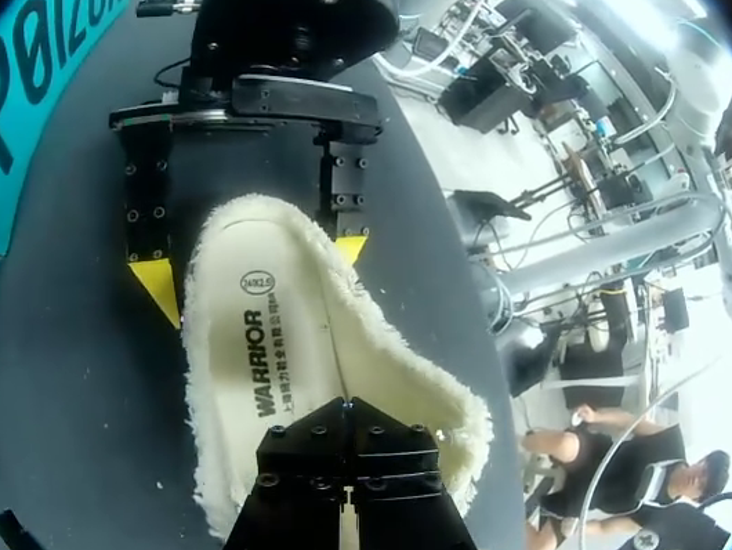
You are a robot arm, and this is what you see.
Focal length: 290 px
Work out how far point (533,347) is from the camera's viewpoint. Around 964mm.
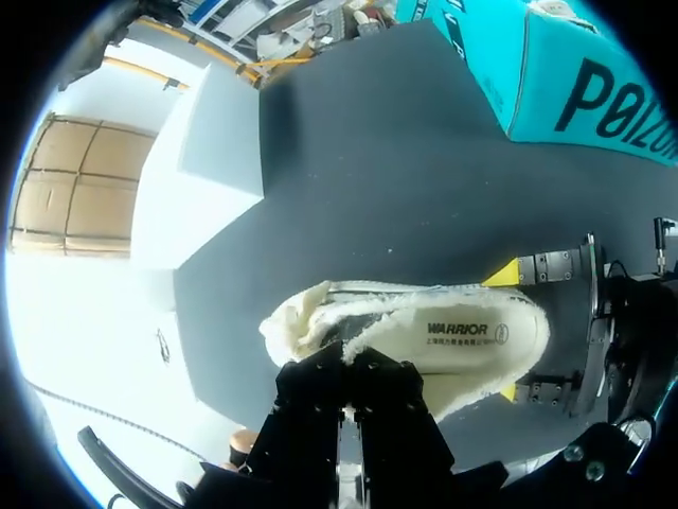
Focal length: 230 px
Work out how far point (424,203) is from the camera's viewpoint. Around 202mm.
